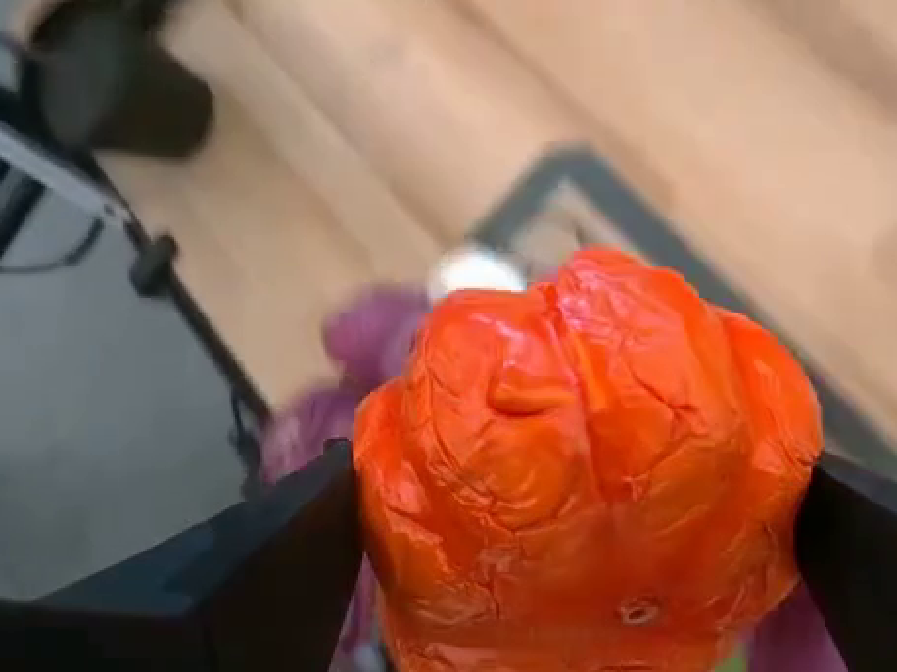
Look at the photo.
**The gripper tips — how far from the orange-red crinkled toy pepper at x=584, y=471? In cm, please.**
2.7 centimeters

